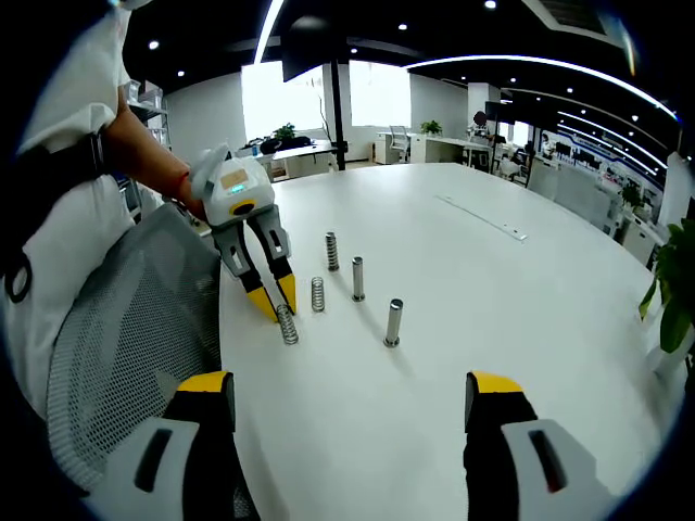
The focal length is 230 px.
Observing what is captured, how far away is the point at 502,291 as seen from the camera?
284 millimetres

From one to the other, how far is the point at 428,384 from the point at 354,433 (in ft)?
0.270

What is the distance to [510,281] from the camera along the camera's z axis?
29.9 cm

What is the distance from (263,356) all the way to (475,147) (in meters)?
3.878

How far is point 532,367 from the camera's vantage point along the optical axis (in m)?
0.180

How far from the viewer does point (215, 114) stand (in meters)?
3.035

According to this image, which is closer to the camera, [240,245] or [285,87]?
[240,245]

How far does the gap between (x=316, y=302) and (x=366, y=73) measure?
5533 millimetres

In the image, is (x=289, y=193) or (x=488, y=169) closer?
(x=289, y=193)

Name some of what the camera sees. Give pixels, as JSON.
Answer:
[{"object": "grey mesh chair", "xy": [108, 347]}]

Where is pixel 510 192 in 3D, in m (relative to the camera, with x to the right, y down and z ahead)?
(0.632, -0.306, 0.711)

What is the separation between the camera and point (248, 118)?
337.5 centimetres

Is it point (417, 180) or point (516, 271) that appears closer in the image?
point (516, 271)

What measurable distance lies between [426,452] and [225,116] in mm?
4924

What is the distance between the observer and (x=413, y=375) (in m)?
0.201

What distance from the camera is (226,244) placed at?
0.233 metres

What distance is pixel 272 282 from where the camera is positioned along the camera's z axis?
0.325 metres

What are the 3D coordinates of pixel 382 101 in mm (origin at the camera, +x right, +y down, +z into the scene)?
(722, -3814, 4149)
